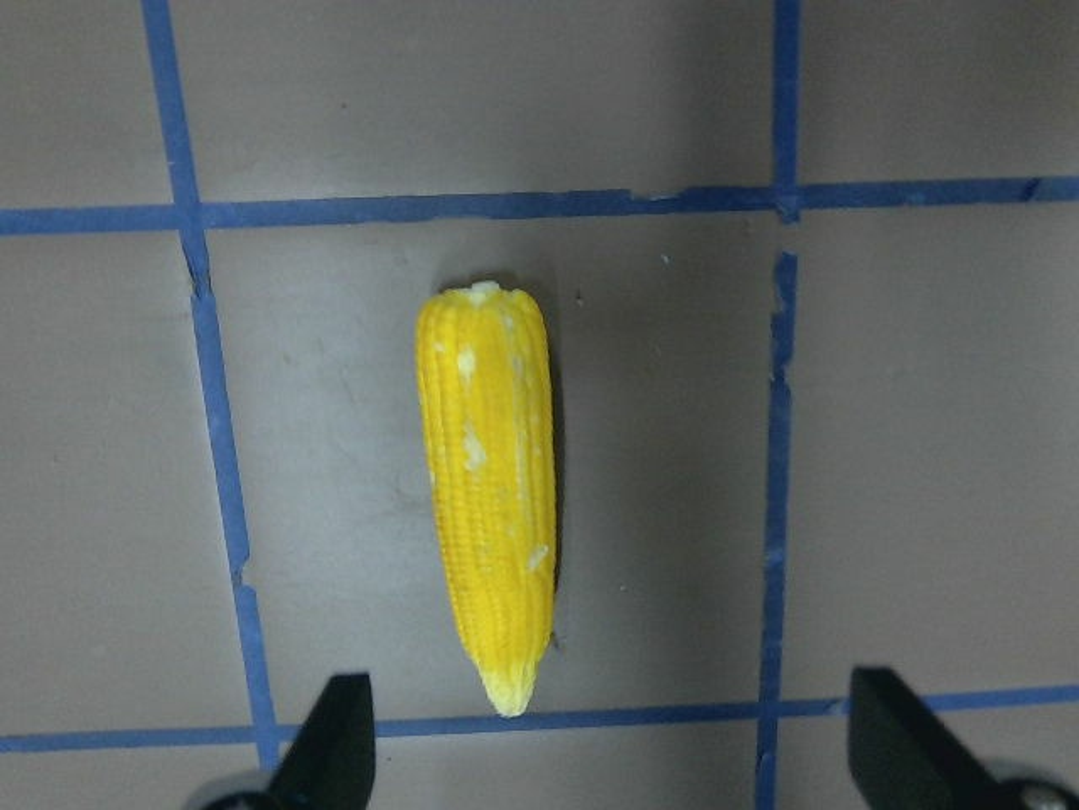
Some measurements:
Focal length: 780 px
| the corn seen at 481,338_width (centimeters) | 5 |
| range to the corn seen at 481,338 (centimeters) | 28 |
